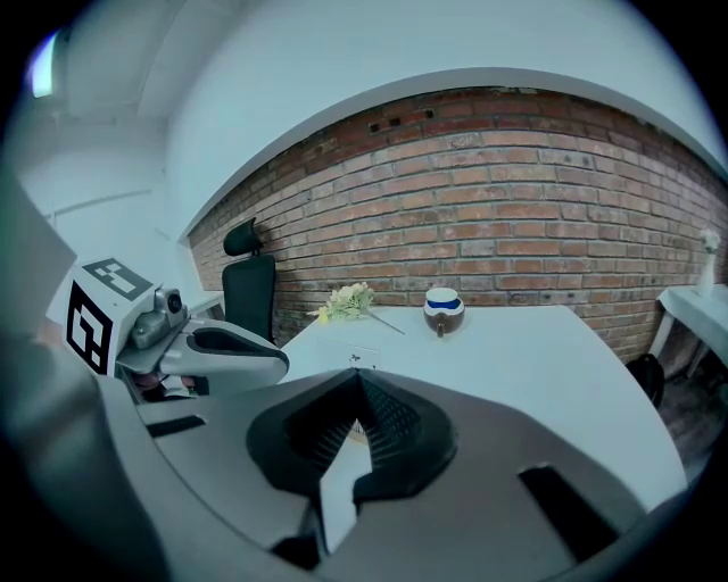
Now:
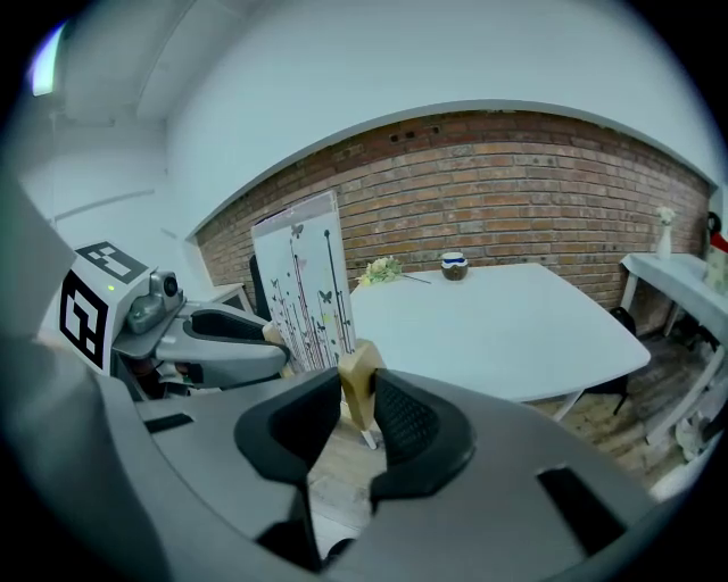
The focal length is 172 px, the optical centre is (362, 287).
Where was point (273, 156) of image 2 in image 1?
[240, 158]
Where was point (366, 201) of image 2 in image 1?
[339, 210]
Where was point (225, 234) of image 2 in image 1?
[210, 240]
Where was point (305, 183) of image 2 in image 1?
[276, 188]
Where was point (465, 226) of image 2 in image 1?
[469, 247]
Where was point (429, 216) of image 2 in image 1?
[418, 231]
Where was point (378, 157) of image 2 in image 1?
[354, 153]
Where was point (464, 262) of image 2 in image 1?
[458, 306]
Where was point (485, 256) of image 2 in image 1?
[494, 289]
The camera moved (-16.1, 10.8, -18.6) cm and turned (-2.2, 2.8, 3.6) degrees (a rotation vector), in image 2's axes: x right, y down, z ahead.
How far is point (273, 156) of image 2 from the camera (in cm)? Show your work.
In image 1: (240, 158)
Lens distortion: too large to triangulate
Depth by eye ≈ 71.8 cm
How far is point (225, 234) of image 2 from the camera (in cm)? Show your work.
In image 1: (210, 240)
Lens distortion: too large to triangulate
Depth by eye ≈ 129.0 cm
